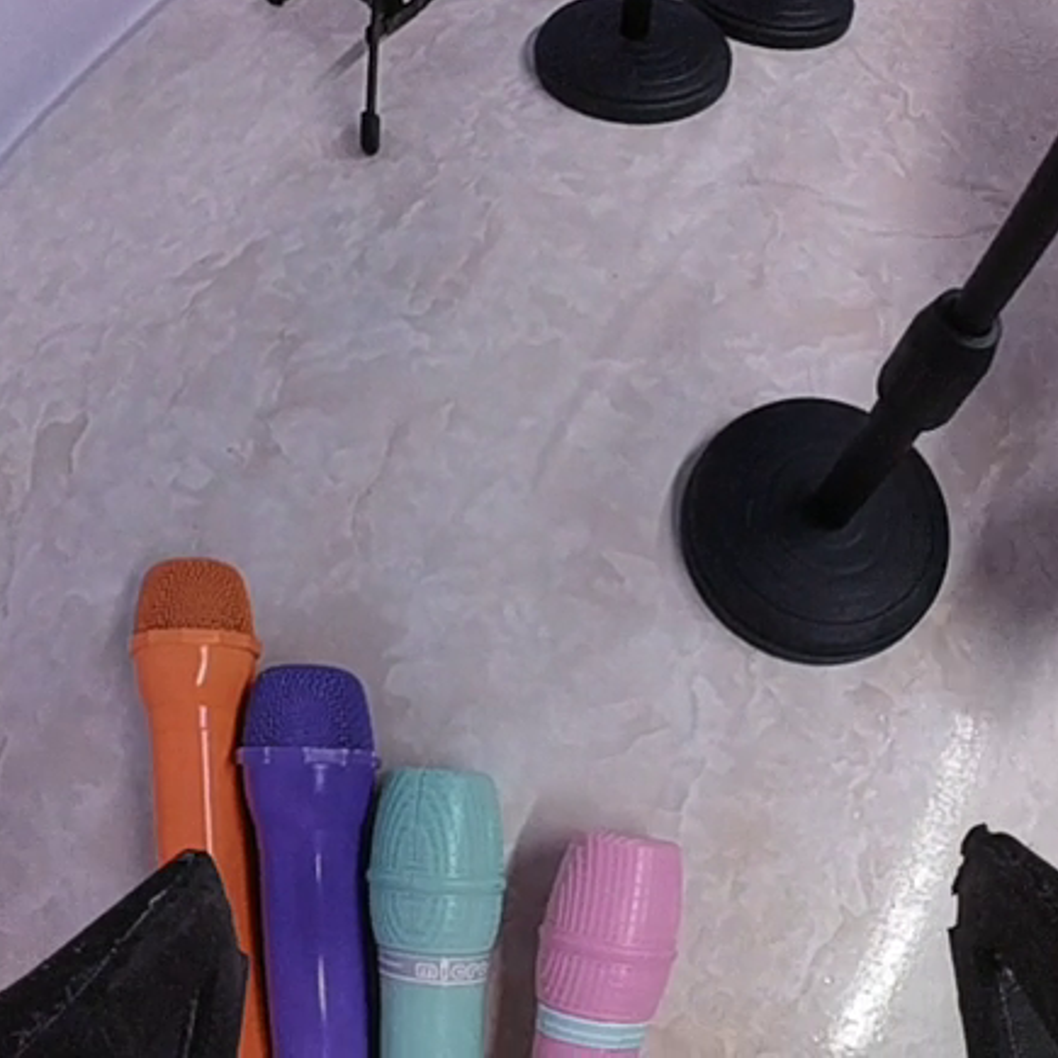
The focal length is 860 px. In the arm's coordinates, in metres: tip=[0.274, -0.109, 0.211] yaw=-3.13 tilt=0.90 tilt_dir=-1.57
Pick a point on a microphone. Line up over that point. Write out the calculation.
Microphone: at (439, 850)
Going straight down, the gripper lands at: (594, 874)
Error right in the image ≈ -0.047 m
Error up in the image ≈ 0.009 m
Image right, in the arm's axes = (cos(yaw), sin(yaw)) = (cos(-3.13), sin(-3.13)) = (-1.000, -0.012)
Image up, in the arm's axes = (-sin(yaw), cos(yaw)) = (0.012, -1.000)
Move = error right × image right + error up × image up = -0.047 × (-1.000, -0.012) + 0.009 × (0.012, -1.000) = (0.047, -0.008) m
Goal = tip + move = (0.274, -0.109) + (0.047, -0.008) = (0.321, -0.117) m
Distance to move = √(0.047² + (-0.008)²) = 0.048 m
Lined up to begin with (within 0.02 m)? 0.048 ≥ 0.02, so no
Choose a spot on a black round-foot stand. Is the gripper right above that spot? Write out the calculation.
Black round-foot stand: at (811, 589)
Going straight down, the gripper lands at: (594, 874)
Error right in the image ≈ 0.084 m
Error up in the image ≈ 0.100 m
Image right, in the arm's axes = (cos(yaw), sin(yaw)) = (cos(-3.13), sin(-3.13)) = (-1.000, -0.012)
Image up, in the arm's axes = (-sin(yaw), cos(yaw)) = (0.012, -1.000)
Move = error right × image right + error up × image up = 0.084 × (-1.000, -0.012) + 0.100 × (0.012, -1.000) = (-0.083, -0.101) m
Goal = tip + move = (0.274, -0.109) + (-0.083, -0.101) = (0.191, -0.210) m
Distance to move = √((-0.083)² + (-0.101)²) = 0.131 m
Lined up (within 0.02 m)? 0.131 ≥ 0.02, so no
